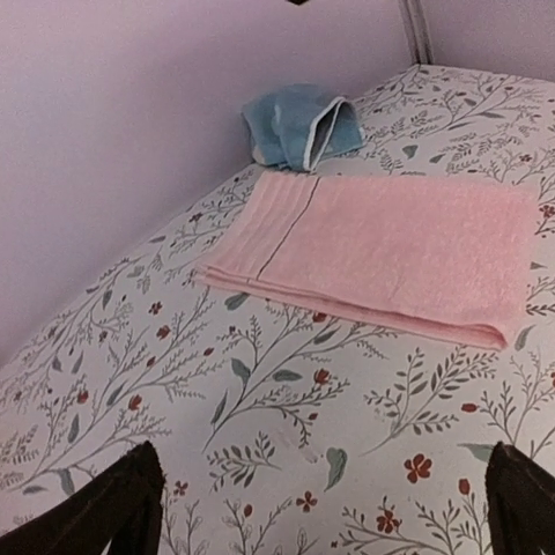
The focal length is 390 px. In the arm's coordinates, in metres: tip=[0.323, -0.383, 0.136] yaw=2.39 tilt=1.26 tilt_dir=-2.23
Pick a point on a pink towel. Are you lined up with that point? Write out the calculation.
Pink towel: at (420, 254)
Where the gripper would land if lowered vertically: (391, 532)
Error right in the picture ≈ 0.045 m
Error up in the picture ≈ 0.208 m
Picture right, in the arm's axes = (cos(yaw), sin(yaw)) = (cos(2.39), sin(2.39)) = (-0.731, 0.683)
Picture up, in the arm's axes = (-sin(yaw), cos(yaw)) = (-0.683, -0.731)
Move = error right × picture right + error up × picture up = 0.045 × (-0.731, 0.683) + 0.208 × (-0.683, -0.731) = (-0.175, -0.121) m
Goal = tip + move = (0.323, -0.383) + (-0.175, -0.121) = (0.148, -0.504) m
Length of the move = √((-0.175)² + (-0.121)²) = 0.213 m
Lined up (within 0.02 m)? 0.213 ≥ 0.02, so no
